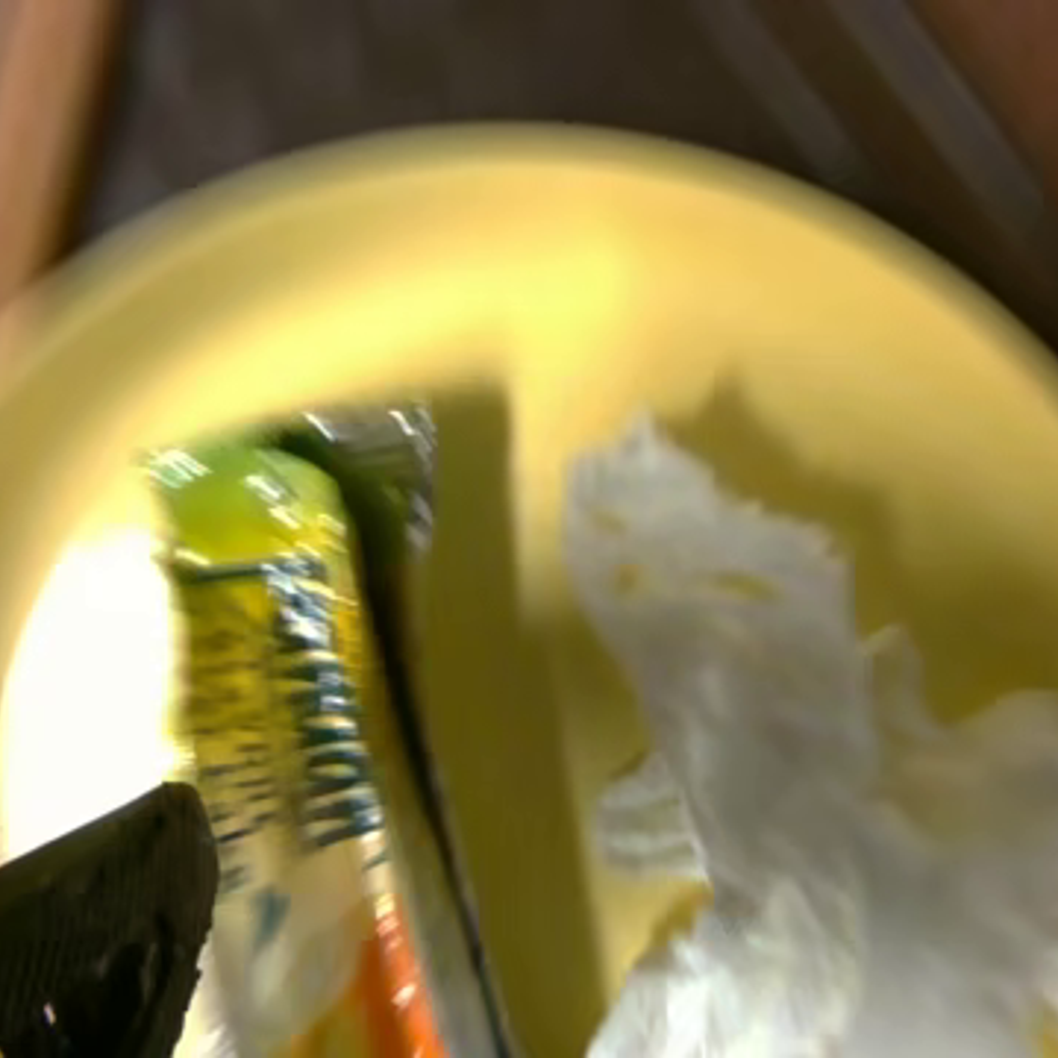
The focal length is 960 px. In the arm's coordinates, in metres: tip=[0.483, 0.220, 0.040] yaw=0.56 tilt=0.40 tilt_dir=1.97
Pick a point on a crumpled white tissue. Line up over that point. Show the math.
Crumpled white tissue: pixel (844, 794)
Going straight down, the gripper lands at: (640, 766)
Gap right in the picture ≈ 0.028 m
Gap up in the picture ≈ -0.003 m
Picture right, in the arm's axes = (cos(yaw), sin(yaw)) = (cos(0.56), sin(0.56)) = (0.847, 0.531)
Picture up, in the arm's axes = (-sin(yaw), cos(yaw)) = (-0.531, 0.847)
Move = gap right × picture right + gap up × picture up = 0.028 × (0.847, 0.531) + (-0.003) × (-0.531, 0.847) = (0.025, 0.012) m
New position = tip + move = (0.483, 0.220) + (0.025, 0.012) = (0.508, 0.232) m
Length of the move = √(0.025² + 0.012²) = 0.028 m
Already lined up (within 0.02 m)? 0.028 ≥ 0.02, so no
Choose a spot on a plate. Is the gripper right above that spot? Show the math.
Plate: pixel (606, 324)
Going straight down, the gripper lands at: (640, 766)
Gap right in the picture ≈ -0.005 m
Gap up in the picture ≈ 0.060 m
Picture right, in the arm's axes = (cos(yaw), sin(yaw)) = (cos(0.56), sin(0.56)) = (0.847, 0.531)
Picture up, in the arm's axes = (-sin(yaw), cos(yaw)) = (-0.531, 0.847)
Move = gap right × picture right + gap up × picture up = -0.005 × (0.847, 0.531) + 0.060 × (-0.531, 0.847) = (-0.036, 0.048) m
New position = tip + move = (0.483, 0.220) + (-0.036, 0.048) = (0.447, 0.268) m
Length of the move = √((-0.036)² + 0.048²) = 0.060 m
Lined up (within 0.02 m)? 0.060 ≥ 0.02, so no
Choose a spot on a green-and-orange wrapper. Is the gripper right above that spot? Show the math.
Green-and-orange wrapper: pixel (286, 733)
Going straight down, the gripper lands at: (640, 766)
Gap right in the picture ≈ -0.047 m
Gap up in the picture ≈ 0.007 m
Picture right, in the arm's axes = (cos(yaw), sin(yaw)) = (cos(0.56), sin(0.56)) = (0.847, 0.531)
Picture up, in the arm's axes = (-sin(yaw), cos(yaw)) = (-0.531, 0.847)
Move = gap right × picture right + gap up × picture up = -0.047 × (0.847, 0.531) + 0.007 × (-0.531, 0.847) = (-0.044, -0.019) m
New position = tip + move = (0.483, 0.220) + (-0.044, -0.019) = (0.439, 0.201) m
Length of the move = √((-0.044)² + (-0.019)²) = 0.048 m
Lined up (within 0.02 m)? 0.048 ≥ 0.02, so no
